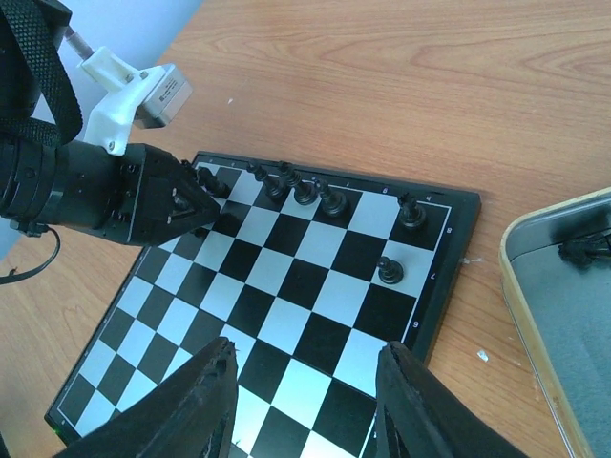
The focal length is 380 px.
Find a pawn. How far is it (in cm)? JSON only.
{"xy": [389, 269], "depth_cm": 23.4}
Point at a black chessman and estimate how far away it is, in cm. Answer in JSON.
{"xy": [306, 195], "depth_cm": 29.0}
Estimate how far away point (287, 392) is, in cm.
23.6
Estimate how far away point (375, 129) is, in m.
0.322
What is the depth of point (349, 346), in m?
0.232
